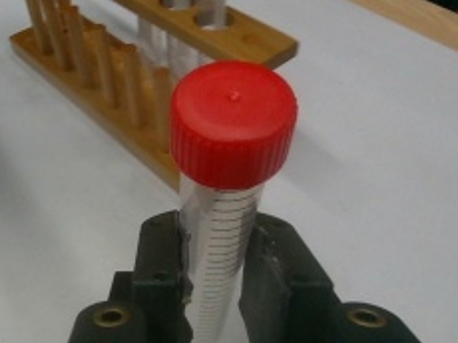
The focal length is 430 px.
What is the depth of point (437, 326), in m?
0.217
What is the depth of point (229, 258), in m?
0.085
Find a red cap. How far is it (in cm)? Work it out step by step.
Location: (233, 102)
Endpoints: (233, 62), (233, 188)
Size in pixels = 188 − 62 = 126 px
Actual size ≈ 1.8 cm
Depth = focal length × actual size / size in pixels = 430 × 1.8 / 126 = 6.1 cm
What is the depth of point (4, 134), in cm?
31.4
